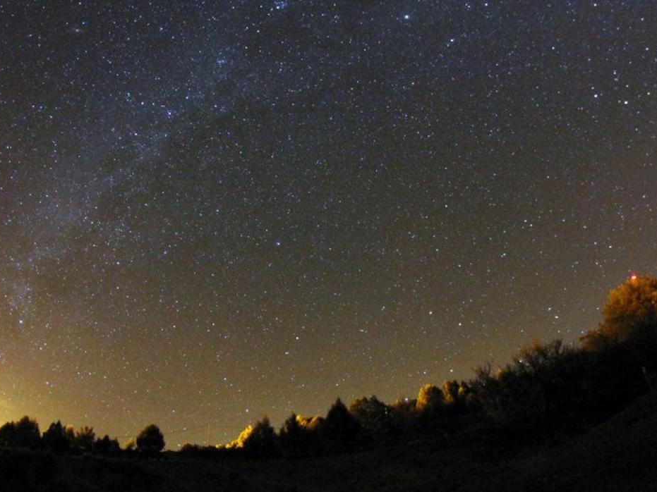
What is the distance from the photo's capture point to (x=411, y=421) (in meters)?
42.5

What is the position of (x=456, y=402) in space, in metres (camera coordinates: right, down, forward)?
(11.01, 13.53, 44.68)

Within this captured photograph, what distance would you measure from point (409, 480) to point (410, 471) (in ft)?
5.52

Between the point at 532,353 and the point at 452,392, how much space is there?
12.7 m

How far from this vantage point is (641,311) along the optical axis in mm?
44448

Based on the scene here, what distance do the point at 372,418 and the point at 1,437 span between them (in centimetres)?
3188

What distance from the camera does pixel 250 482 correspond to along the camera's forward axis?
28.7m

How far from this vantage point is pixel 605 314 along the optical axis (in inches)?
2025

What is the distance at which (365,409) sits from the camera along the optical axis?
1874 inches

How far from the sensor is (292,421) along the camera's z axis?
4269 cm

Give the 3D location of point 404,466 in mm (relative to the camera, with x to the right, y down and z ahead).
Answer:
(4313, 12630, 29606)

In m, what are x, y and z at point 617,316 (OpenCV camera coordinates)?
(27.32, 6.65, 49.07)

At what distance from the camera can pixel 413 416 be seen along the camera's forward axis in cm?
4321

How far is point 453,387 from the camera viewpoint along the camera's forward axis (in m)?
48.2

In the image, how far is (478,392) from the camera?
3640 centimetres
